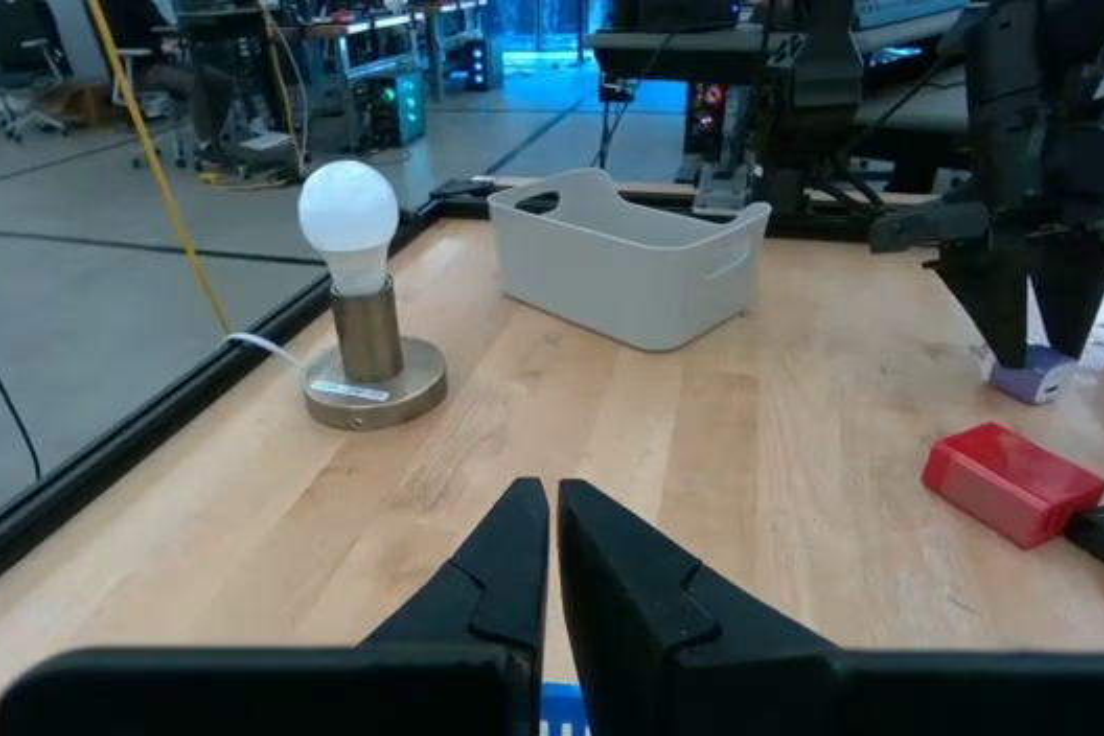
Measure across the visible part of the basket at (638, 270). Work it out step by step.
Actual span ≈ 21.0 cm
Opposite edges: (496, 234), (754, 286)
Apparent span = √((754 − 496)² + (286 − 234)²) = 263 px
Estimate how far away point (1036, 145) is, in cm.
37.0
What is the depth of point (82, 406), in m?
2.00
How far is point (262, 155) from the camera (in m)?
4.00
